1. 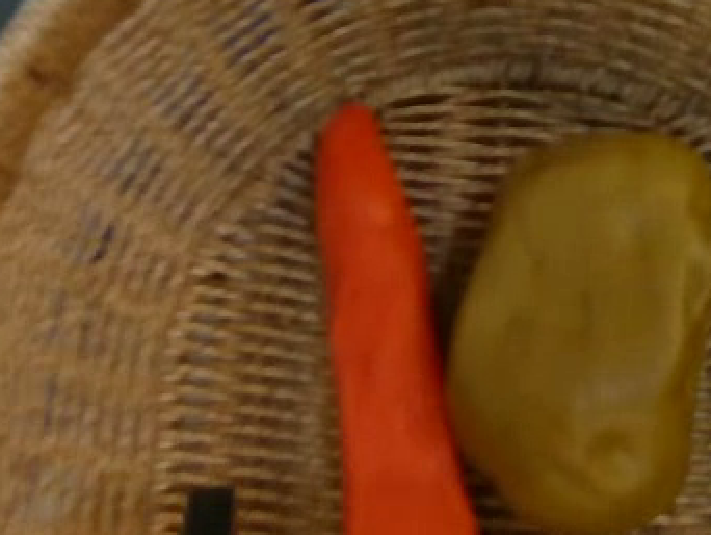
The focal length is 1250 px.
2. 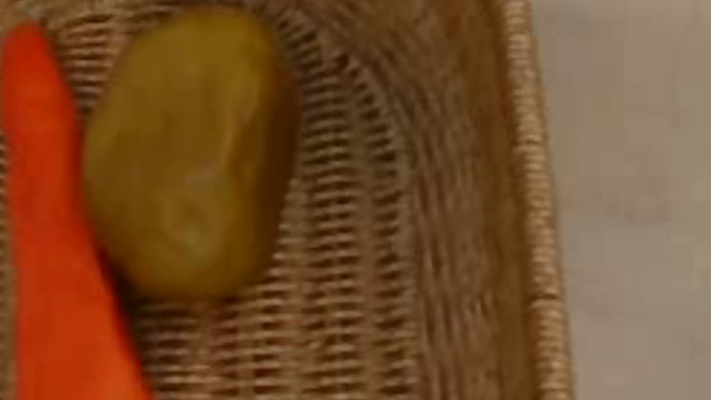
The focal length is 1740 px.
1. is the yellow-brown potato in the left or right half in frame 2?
left
